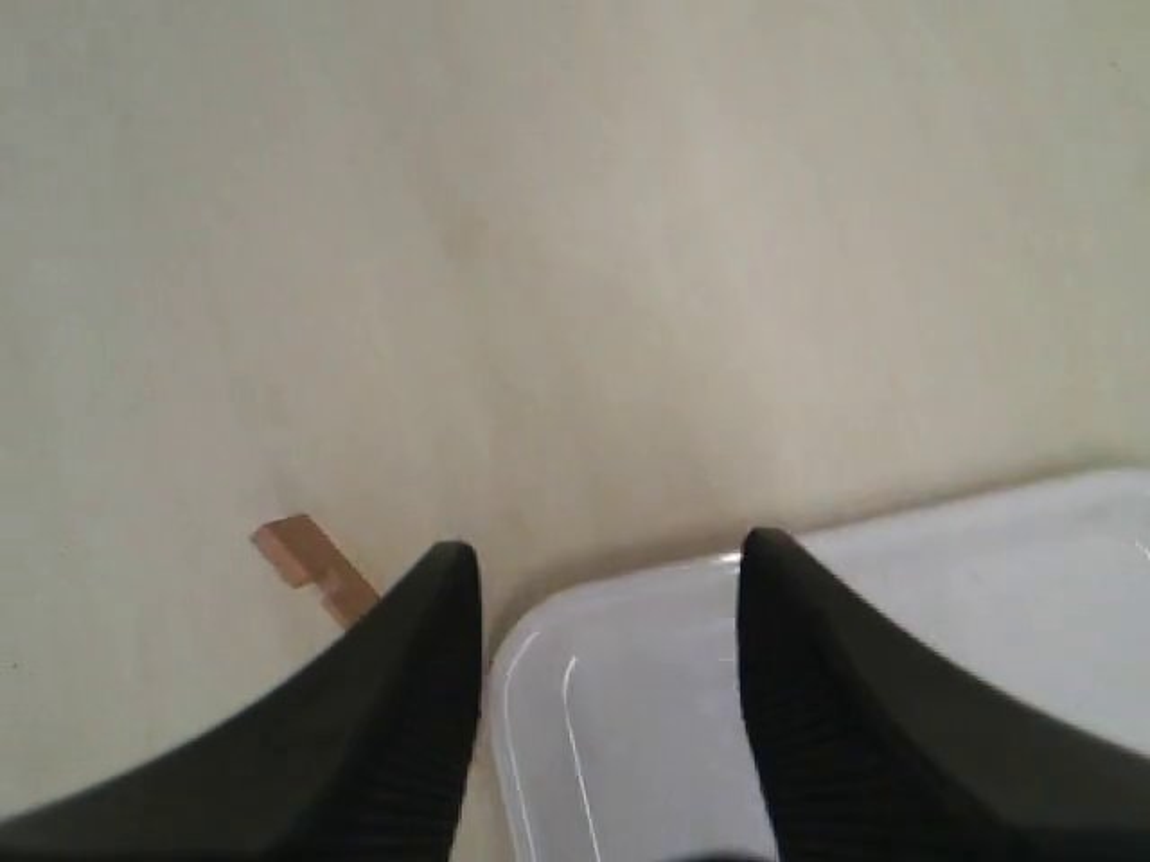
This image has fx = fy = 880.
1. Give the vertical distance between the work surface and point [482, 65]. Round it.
0 cm.
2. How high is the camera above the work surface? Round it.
24 cm.
